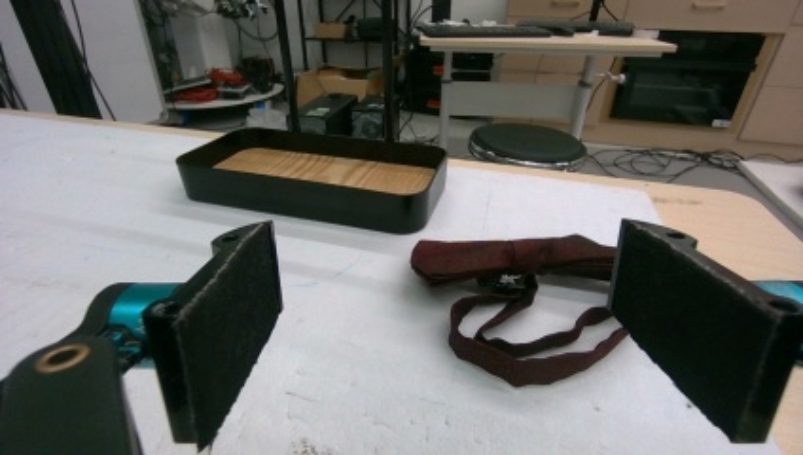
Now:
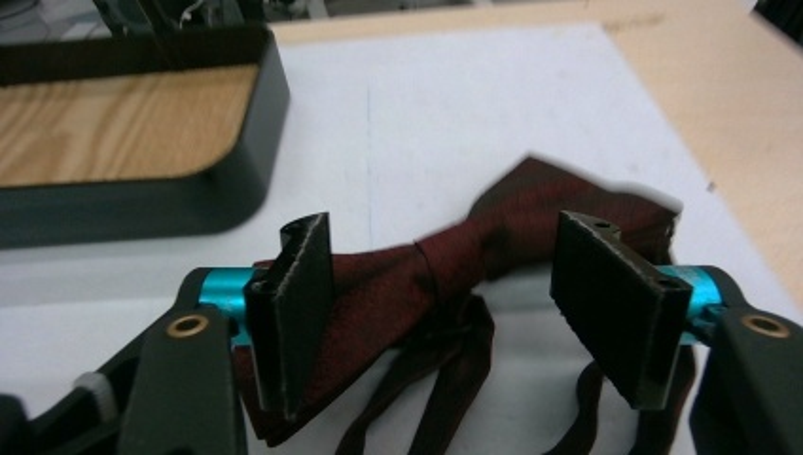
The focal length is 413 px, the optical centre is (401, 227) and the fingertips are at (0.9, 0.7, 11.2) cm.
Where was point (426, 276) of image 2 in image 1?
[510, 251]
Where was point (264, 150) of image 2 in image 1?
[432, 202]
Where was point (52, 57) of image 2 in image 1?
[323, 142]
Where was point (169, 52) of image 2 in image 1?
[386, 151]
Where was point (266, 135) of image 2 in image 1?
[435, 195]
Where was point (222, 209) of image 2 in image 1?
[406, 220]
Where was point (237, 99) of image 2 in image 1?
[418, 180]
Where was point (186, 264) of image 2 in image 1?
[380, 241]
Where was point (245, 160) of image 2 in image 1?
[424, 201]
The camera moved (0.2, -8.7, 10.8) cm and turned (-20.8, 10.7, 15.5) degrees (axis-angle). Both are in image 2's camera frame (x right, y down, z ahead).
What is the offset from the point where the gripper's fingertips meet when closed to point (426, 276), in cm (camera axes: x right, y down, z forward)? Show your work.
Match in image 1: (510, 251)
Lens distortion: small
With the camera's turn undone = (510, 251) rotated by (20.8, -10.7, -15.5) degrees = (416, 79)
Disparity in y = 79 - 276 = -197 px
Pixels from centre = 79 - 227 = -148 px
Depth = (focal length × move down - pixels from centre × move ahead) / disparity = (413 × (-8.7) - (-148) × 10.8) / (-197) = (-3593.1 - (-1598.4)) / (-197) = -1994.7 / (-197) = 10.1 cm
Right of the camera = (x - centre x) × depth / focal length = (426 - 401) × 10.1 / 413 = 0.6 cm
Down from the camera = (y - centre y) × depth / focal length = (276 - 227) × 10.1 / 413 = 1.2 cm
From the fingertips = (right, down, depth) - fingertips = (0.6, 1.2, 10.1) - (0.9, 0.7, 11.2) = (-0.3, 0.5, -1.1) cm
Between the fingers? yes
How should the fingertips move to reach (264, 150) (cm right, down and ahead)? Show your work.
Match in image 1: (432, 202)
Lens distortion: small
With the camera's turn undone = (432, 202) rotated by (20.8, -10.7, -15.5) degrees = (323, 44)
Disparity in y = 44 - 150 = -106 px
Pixels from centre = 44 - 227 = -183 px
Depth = (focal length × move down - pixels from centre × move ahead) / disparity = (413 × (-8.7) - (-183) × 10.8) / (-106) = (-3593.1 - (-1976.4)) / (-106) = -1616.7 / (-106) = 15.3 cm
Right of the camera = (x - centre x) × depth / focal length = (264 - 401) × 15.3 / 413 = -5.1 cm
Down from the camera = (y - centre y) × depth / focal length = (150 - 227) × 15.3 / 413 = -2.9 cm
From the fingertips = (right, down, depth) - fingertips = (-5.1, -2.9, 15.3) - (0.9, 0.7, 11.2) = (-6.0, -3.6, 4.1) cm
Between the fingers? no
